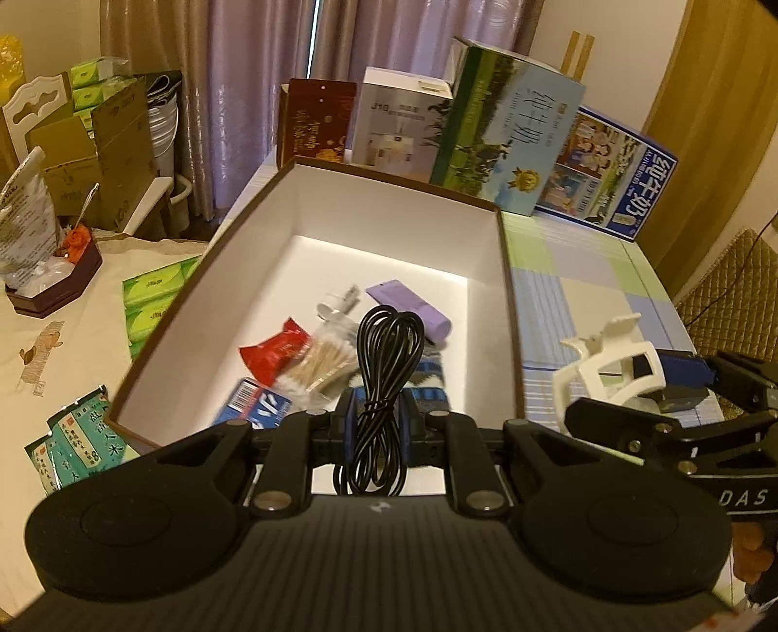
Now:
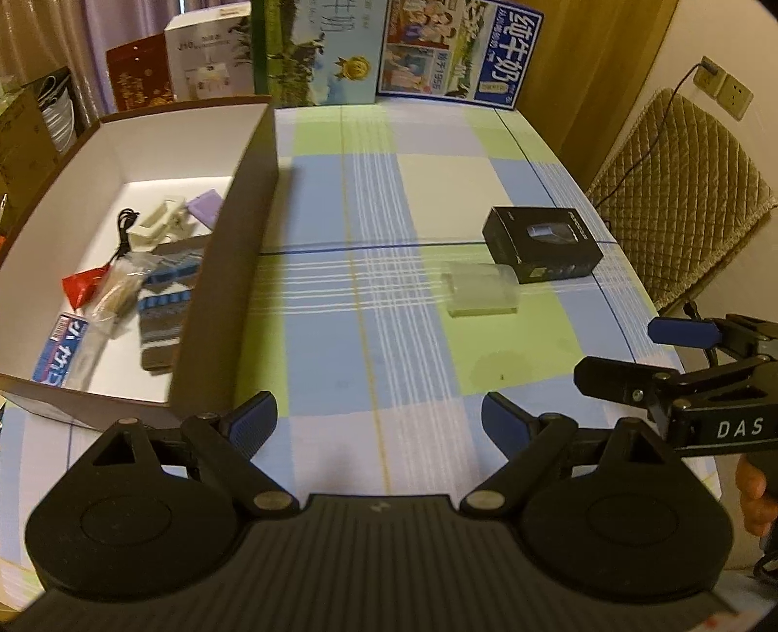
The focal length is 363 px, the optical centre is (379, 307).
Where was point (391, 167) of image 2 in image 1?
[558, 291]
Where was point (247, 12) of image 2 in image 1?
[448, 95]
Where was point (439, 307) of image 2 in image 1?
hidden
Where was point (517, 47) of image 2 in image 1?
[651, 187]
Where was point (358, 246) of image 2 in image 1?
[545, 367]
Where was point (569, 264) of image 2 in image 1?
[687, 401]
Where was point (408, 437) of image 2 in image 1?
hidden
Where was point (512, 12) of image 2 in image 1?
[656, 155]
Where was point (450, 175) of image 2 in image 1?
[600, 306]
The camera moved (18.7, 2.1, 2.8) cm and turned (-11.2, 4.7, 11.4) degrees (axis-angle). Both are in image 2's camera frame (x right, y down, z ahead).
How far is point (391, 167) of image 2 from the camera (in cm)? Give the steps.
Same point in image 1: (558, 291)
Lens distortion: too large to triangulate
Depth ≈ 45.9 cm
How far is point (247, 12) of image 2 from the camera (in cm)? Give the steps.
Same point in image 1: (448, 95)
Lens distortion: too large to triangulate
Depth ≈ 36.9 cm
